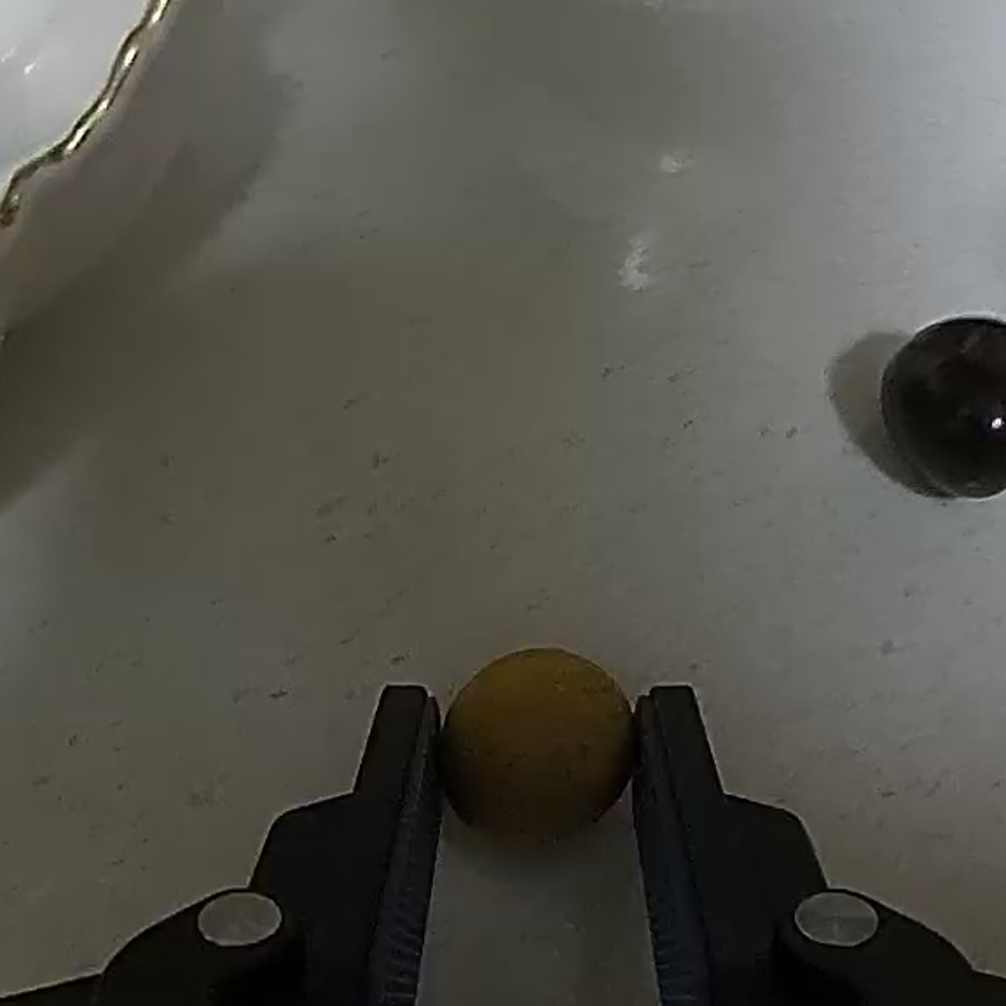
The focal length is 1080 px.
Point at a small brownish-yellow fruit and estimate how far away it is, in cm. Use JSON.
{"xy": [540, 744], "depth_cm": 11.2}
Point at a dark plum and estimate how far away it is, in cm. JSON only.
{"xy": [971, 413], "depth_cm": 14.6}
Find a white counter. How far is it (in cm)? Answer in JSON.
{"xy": [549, 133], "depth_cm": 20.2}
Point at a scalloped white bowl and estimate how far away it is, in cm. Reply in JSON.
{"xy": [130, 46], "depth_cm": 10.4}
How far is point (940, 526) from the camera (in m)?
0.156
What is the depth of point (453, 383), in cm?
16.5
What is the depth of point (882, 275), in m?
0.187
